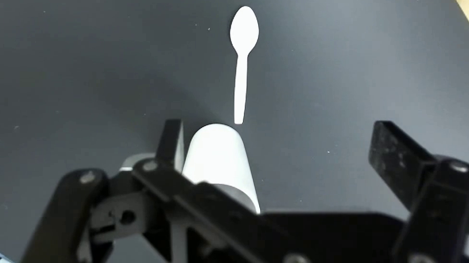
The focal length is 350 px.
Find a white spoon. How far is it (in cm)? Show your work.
Location: (244, 25)
Edges: (244, 6), (244, 114)
Apparent span = 114 - 6 = 108 px
Real span ≈ 13.2 cm
Distance = focal length * real span / apparent span = 350 * 13.2 / 108 = 42.8 cm
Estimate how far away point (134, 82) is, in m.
0.426
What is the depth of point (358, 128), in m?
0.446
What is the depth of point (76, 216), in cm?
9.1
